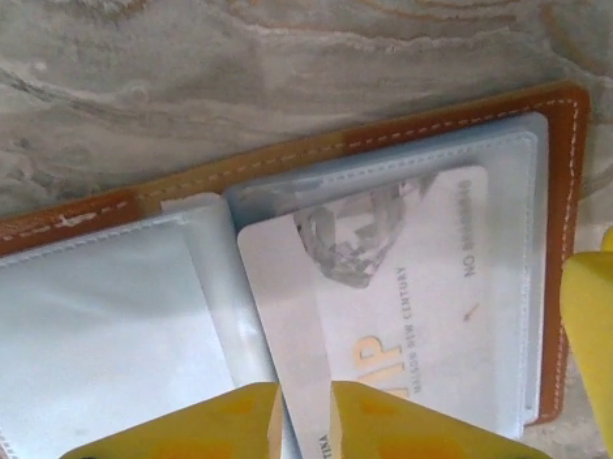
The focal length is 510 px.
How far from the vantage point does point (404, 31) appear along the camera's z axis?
0.339ft

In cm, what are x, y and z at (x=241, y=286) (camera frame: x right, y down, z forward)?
(-1.4, 1.2, 10.8)

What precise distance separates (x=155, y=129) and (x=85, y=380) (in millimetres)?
55

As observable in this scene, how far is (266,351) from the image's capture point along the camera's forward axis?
0.117 meters

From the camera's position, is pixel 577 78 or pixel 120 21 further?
pixel 577 78

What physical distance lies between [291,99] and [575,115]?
6.9cm

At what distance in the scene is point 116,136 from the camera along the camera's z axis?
0.097 metres

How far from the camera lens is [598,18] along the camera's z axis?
0.373 feet

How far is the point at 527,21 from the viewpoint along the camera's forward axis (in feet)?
0.359

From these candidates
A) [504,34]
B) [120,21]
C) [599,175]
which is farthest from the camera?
[599,175]

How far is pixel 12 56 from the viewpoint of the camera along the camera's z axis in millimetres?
87

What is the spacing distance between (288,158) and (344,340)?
45mm

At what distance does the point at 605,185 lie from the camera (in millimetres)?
136

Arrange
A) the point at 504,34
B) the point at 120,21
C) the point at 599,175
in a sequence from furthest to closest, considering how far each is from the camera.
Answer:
the point at 599,175 → the point at 504,34 → the point at 120,21

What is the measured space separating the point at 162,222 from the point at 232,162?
0.019 metres

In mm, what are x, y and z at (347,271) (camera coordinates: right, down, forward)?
(9, 9, 113)

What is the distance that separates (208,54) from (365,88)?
33 millimetres

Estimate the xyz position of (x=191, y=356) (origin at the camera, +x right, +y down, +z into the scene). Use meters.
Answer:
(-0.025, 0.028, 0.111)

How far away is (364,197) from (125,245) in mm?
49

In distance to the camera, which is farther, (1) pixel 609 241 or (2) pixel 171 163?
(1) pixel 609 241

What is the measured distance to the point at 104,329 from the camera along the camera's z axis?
0.103 metres

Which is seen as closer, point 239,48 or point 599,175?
point 239,48

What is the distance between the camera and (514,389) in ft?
0.483
